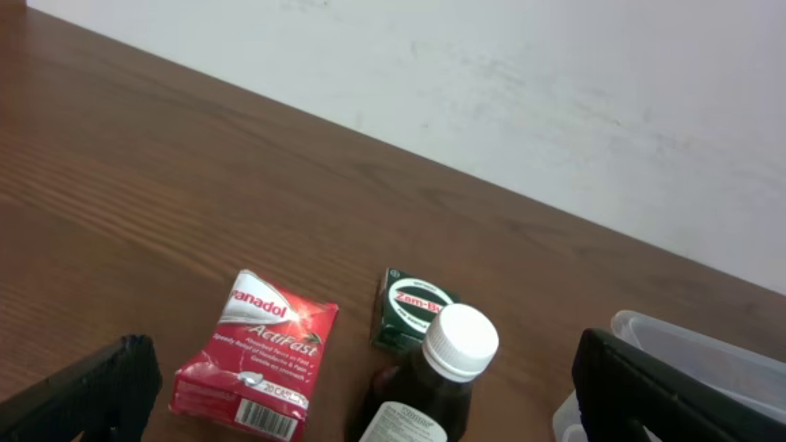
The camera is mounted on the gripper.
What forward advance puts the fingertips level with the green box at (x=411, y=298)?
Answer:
197 millimetres.
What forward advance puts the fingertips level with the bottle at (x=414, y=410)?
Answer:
71 millimetres.
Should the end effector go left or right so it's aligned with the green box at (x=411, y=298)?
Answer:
Right.
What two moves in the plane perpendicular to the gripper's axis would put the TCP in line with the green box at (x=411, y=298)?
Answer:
Right by 43 millimetres; down by 143 millimetres.
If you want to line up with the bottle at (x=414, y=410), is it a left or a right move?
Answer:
Right.
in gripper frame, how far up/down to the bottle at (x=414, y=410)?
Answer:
Down by 108 millimetres.
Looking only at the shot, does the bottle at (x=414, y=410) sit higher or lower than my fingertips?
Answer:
Lower.
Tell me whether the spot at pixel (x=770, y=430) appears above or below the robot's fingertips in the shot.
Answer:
Below.
